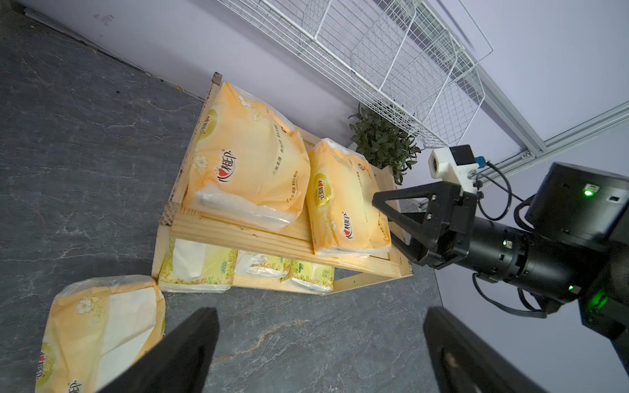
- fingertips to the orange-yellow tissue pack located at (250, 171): 14 cm.
